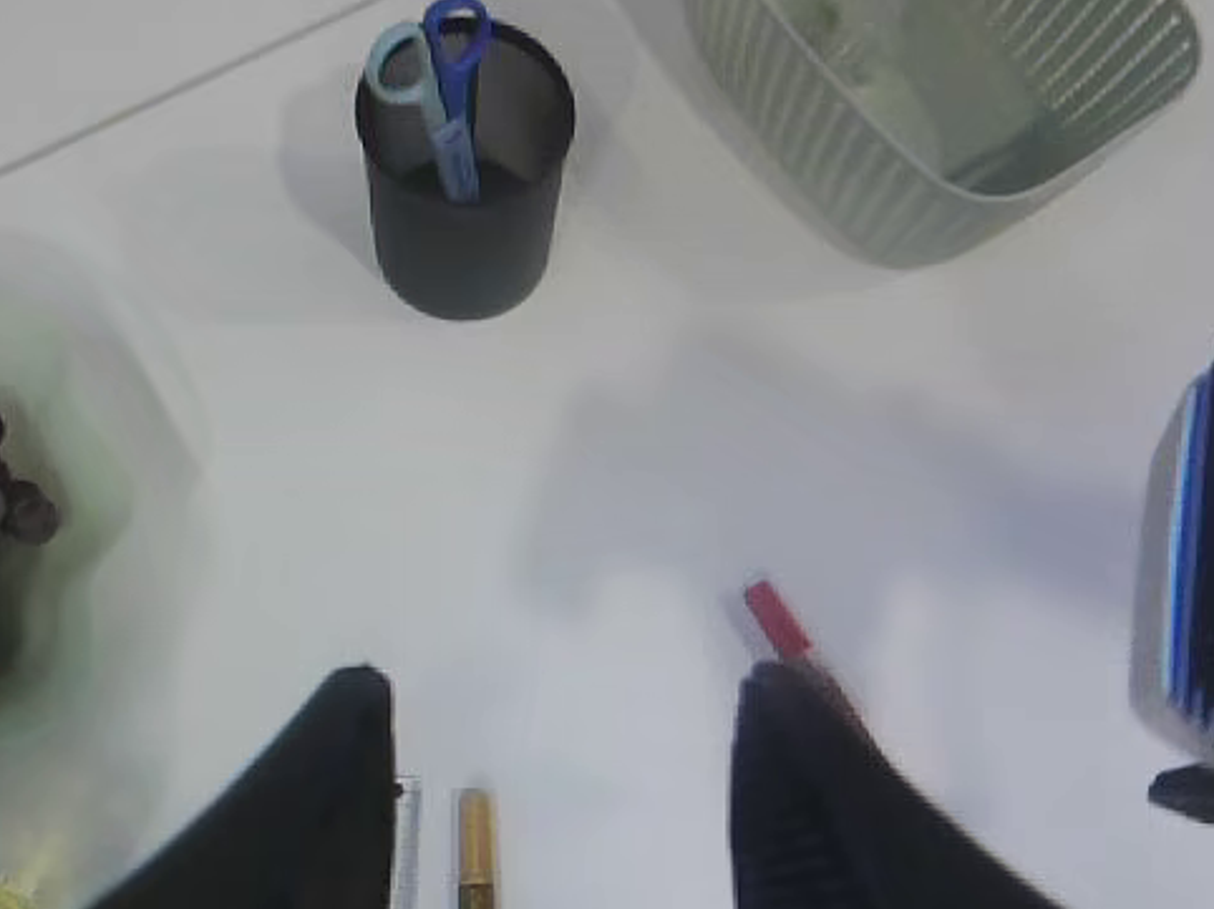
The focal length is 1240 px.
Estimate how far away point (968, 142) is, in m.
0.587
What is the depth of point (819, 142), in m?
0.528
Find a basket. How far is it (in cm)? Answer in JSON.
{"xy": [1096, 101], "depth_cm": 56.2}
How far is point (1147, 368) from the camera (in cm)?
56.2
